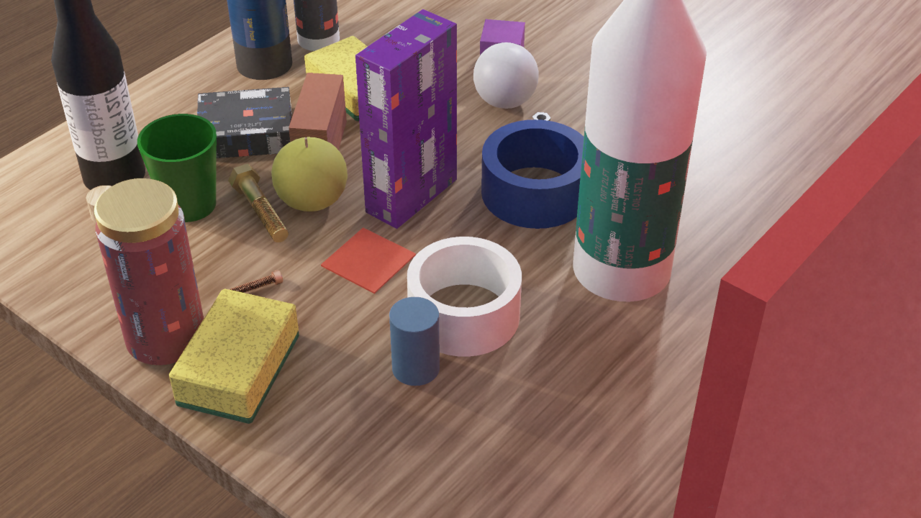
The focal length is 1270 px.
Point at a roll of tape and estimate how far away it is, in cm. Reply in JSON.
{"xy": [473, 270], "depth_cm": 110.6}
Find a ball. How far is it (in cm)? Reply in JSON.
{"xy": [506, 75], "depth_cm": 126.0}
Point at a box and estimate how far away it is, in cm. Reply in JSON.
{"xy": [408, 116], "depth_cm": 110.3}
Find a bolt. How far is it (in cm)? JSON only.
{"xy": [257, 200], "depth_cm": 117.2}
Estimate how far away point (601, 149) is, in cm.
100.7
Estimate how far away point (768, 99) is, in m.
1.320
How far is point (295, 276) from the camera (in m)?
1.126
